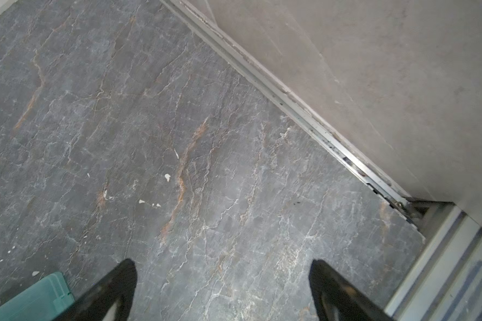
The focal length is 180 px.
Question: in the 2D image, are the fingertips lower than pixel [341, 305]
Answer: no

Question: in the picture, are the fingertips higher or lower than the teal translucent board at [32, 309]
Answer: higher

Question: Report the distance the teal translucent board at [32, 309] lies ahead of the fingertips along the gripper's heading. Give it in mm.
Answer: 67

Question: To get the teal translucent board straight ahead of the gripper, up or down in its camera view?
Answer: down

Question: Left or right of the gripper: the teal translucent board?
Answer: left

